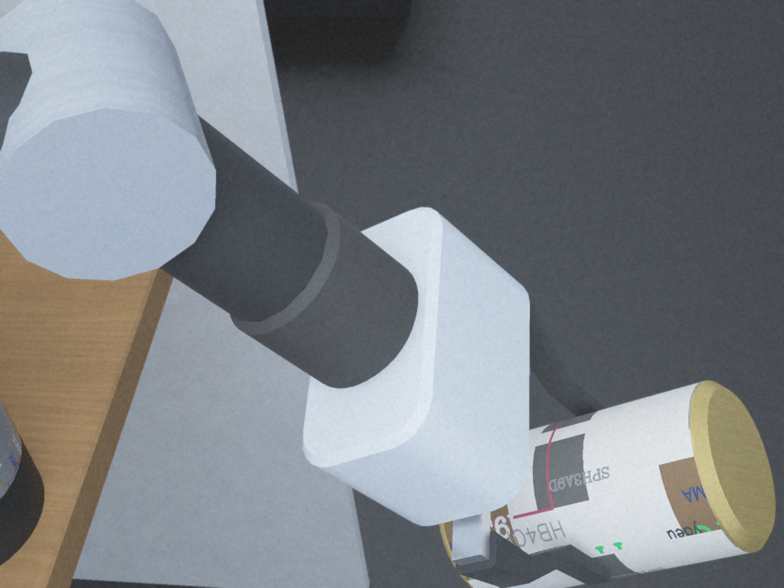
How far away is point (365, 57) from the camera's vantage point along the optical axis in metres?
2.48

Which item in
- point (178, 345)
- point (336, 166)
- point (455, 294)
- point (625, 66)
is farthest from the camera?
point (625, 66)

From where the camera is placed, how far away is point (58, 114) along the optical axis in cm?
26.7

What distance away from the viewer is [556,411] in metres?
1.78

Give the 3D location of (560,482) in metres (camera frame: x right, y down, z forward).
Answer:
(0.065, 0.073, 0.444)

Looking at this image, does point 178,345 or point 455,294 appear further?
point 178,345

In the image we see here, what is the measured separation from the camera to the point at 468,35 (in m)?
2.51

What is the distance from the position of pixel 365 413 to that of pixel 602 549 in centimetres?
13.5

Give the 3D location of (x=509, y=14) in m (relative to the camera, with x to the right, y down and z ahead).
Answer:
(0.260, -0.617, 2.550)

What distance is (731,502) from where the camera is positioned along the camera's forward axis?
0.41 meters

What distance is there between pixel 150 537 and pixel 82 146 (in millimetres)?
1339

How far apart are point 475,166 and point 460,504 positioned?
185.9 centimetres

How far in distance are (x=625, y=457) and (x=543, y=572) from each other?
0.06 m

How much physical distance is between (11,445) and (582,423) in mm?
288

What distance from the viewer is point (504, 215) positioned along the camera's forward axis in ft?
6.89

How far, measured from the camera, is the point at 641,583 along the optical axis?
1.57m

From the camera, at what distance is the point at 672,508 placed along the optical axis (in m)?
0.42

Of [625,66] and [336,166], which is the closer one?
[336,166]

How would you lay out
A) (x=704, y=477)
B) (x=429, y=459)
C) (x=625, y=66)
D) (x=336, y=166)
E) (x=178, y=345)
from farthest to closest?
(x=625, y=66) → (x=336, y=166) → (x=178, y=345) → (x=704, y=477) → (x=429, y=459)

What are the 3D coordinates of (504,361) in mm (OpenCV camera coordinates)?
(38, 23, 386)

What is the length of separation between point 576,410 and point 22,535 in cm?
29.8

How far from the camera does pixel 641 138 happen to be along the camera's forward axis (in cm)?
222.0

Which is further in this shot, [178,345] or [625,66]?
[625,66]
